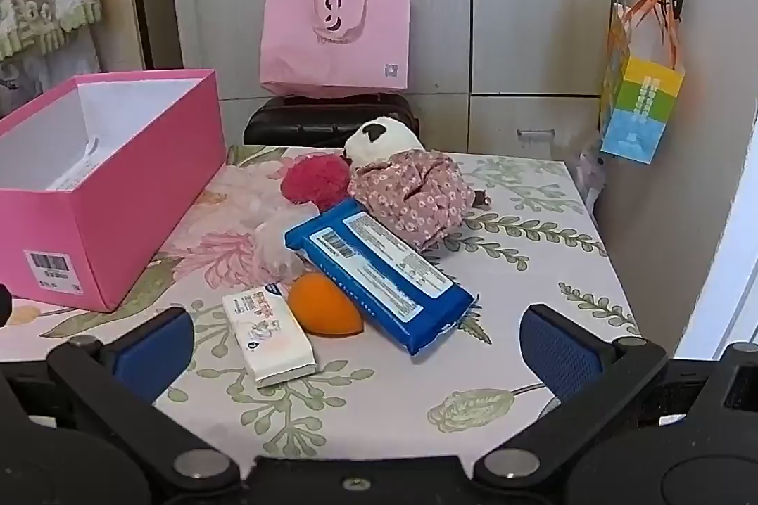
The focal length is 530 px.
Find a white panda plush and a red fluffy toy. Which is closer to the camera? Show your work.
White panda plush: pixel (380, 138), depth ~ 49.7 cm
Red fluffy toy: pixel (317, 179), depth ~ 45.0 cm
Comparison: 45.0 < 49.7
Closer: red fluffy toy
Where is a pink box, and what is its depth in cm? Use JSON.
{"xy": [59, 205], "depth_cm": 32.3}
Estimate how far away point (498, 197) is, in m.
0.518
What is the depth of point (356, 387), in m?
0.318
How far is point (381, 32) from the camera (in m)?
1.045
